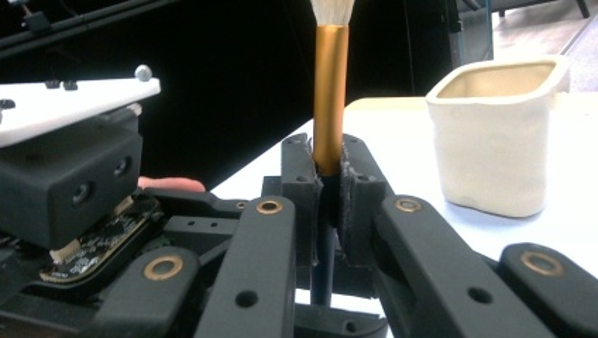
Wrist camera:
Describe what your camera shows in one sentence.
A black gripper is holding a brush with a gold-coloured band upright over a white table, with a cream-coloured container standing to the right.
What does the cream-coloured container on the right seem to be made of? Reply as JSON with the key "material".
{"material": "ceramic"}
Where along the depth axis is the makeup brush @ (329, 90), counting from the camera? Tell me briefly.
Roughly 3.7 inches from the viewpoint.
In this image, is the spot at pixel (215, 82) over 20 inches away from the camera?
Yes
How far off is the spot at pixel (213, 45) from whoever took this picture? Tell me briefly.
Estimated at 41.9 inches.
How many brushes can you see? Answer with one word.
One
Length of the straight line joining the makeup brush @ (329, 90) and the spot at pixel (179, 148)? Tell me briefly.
I'd say 41.8 inches.
